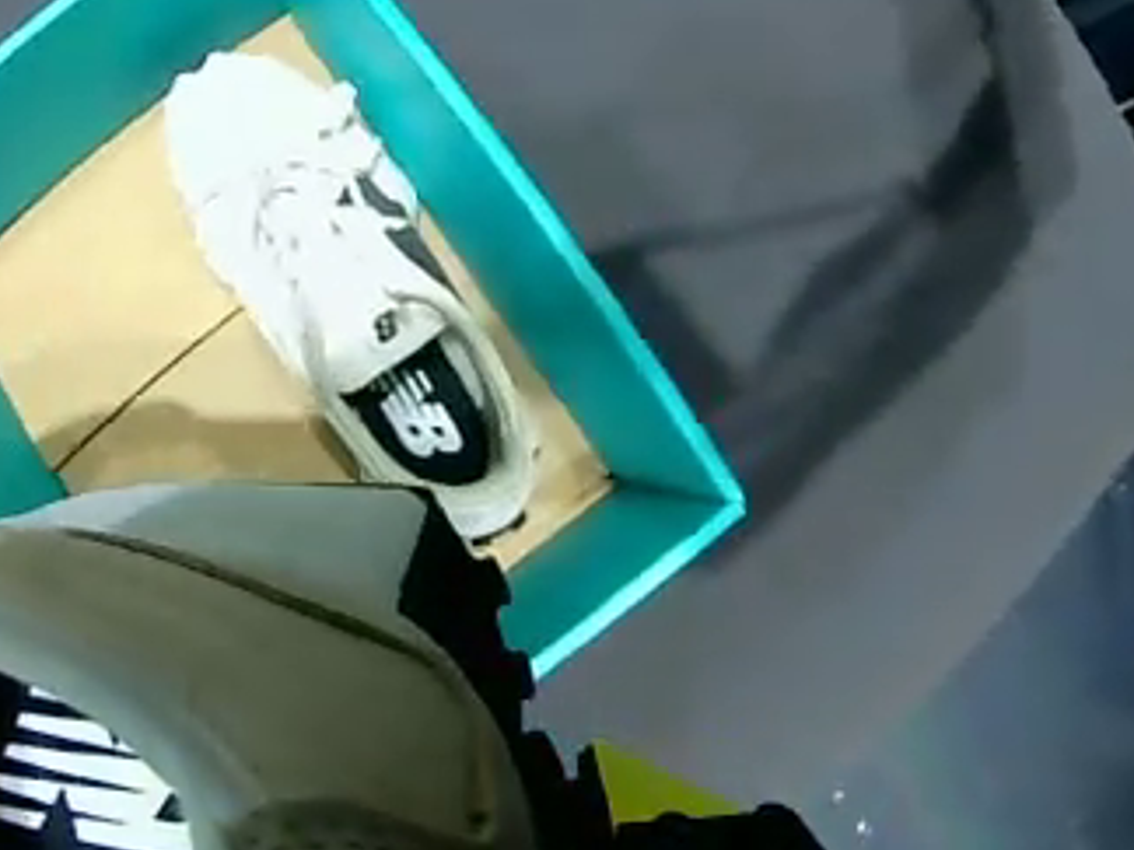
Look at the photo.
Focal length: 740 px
<question>Is the shoe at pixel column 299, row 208 most distant from the left or right edge of the photo?
[A] right
[B] left</question>
<answer>[A]</answer>
<question>To set a sponge in the same half of the image as the shoe, should the robot put it in the left or right half?
[A] left
[B] right</question>
<answer>[A]</answer>
